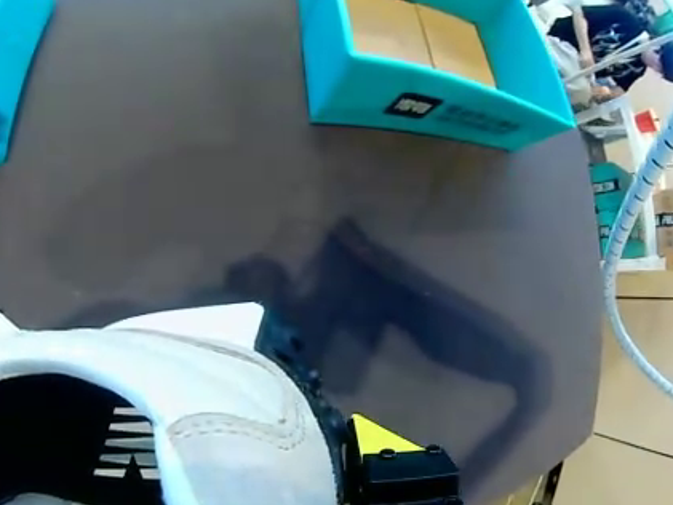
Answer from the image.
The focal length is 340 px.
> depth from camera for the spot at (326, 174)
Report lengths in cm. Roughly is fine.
40
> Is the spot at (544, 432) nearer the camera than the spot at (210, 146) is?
No
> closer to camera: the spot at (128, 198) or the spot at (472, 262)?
spot at (128, 198)
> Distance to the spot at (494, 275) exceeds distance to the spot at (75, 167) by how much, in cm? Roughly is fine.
18
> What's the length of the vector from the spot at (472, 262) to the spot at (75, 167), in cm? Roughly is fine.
53
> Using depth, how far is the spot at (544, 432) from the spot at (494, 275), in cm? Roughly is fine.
36
